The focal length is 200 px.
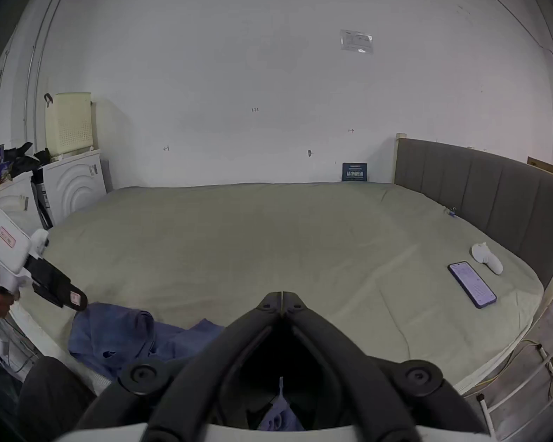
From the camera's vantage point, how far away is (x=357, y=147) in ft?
3.839

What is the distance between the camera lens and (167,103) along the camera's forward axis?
1058 mm

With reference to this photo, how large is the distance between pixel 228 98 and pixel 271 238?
38.22 inches

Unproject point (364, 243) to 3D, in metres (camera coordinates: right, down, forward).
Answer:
(0.255, 0.067, 0.544)

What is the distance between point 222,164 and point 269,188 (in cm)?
37.8

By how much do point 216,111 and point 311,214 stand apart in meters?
0.899

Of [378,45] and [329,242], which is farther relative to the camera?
[378,45]

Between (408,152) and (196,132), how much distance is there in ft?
4.348

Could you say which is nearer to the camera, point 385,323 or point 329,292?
point 385,323

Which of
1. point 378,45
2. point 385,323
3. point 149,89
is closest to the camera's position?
point 385,323

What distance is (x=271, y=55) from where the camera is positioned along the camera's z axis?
3.070 feet

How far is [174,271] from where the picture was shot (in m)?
0.449

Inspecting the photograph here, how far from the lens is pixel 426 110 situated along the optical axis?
1011 mm

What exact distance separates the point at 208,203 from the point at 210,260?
0.470 meters

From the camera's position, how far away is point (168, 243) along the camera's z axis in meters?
0.559

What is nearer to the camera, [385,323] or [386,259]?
[385,323]

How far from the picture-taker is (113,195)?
1.072 m

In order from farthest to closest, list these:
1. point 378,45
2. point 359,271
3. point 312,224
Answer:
point 378,45 → point 312,224 → point 359,271

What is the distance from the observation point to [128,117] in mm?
1079

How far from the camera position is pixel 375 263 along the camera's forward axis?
18.01 inches

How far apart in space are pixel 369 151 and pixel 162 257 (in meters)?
1.281

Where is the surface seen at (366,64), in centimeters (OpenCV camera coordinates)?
(57.4, -99.5, 92.7)

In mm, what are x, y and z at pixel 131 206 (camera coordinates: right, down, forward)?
(-764, -62, 876)
